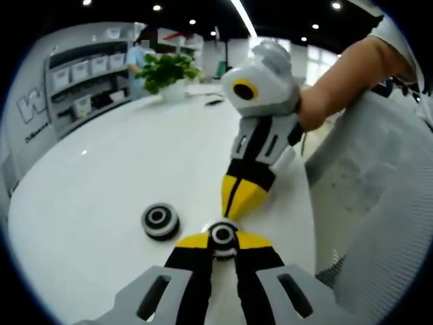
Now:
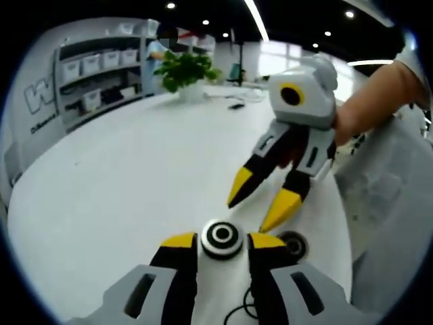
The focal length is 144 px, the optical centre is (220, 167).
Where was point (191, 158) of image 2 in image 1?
[157, 152]
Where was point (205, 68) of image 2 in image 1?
[184, 68]
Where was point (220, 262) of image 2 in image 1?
[161, 241]
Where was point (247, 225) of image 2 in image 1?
[192, 209]
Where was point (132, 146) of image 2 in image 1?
[112, 147]
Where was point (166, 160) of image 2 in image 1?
[137, 156]
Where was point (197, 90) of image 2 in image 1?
[177, 90]
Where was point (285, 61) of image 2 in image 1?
hidden
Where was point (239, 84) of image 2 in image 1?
hidden
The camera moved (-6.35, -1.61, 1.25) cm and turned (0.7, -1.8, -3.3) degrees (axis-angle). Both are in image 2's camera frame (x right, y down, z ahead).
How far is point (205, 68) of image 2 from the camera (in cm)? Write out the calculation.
In image 1: (184, 68)
Lens distortion: too large to triangulate
Depth by eye ≈ 59.3 cm
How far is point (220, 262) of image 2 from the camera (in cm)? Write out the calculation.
In image 1: (161, 241)
Lens distortion: too large to triangulate
Depth by eye ≈ 12.0 cm
